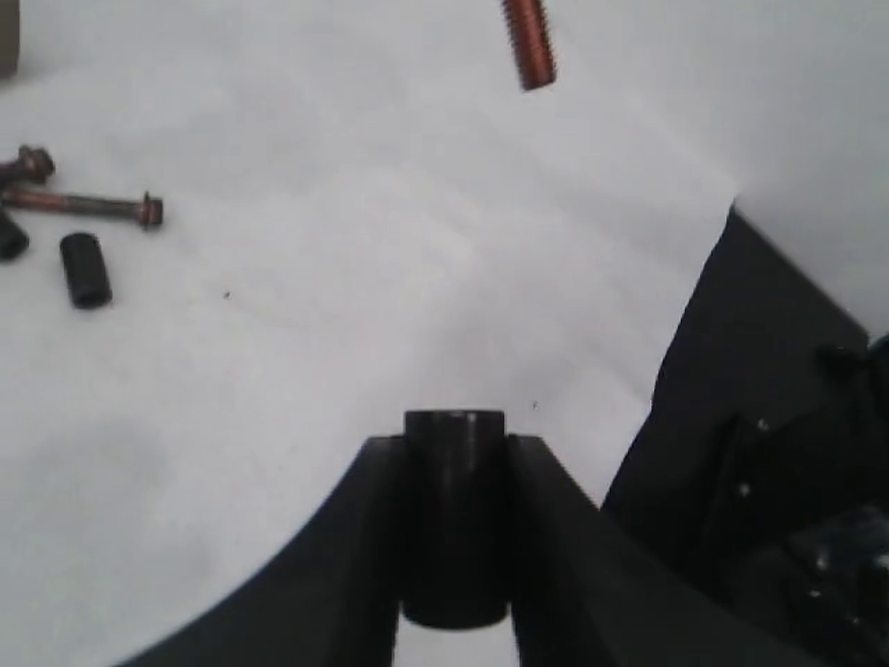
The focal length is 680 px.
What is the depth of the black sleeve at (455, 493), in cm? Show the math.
Actual size: about 3.2 cm
Opposite edges: (454, 630), (456, 410)
Apparent size = sqrt((456 - 454)^2 + (630 - 410)^2) = 220 px
Distance = focal length * actual size / apparent size = 680 * 3.2 / 220 = 9.9 cm
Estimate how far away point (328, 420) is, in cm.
37.4
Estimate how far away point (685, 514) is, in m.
0.454
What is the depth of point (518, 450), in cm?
10.8
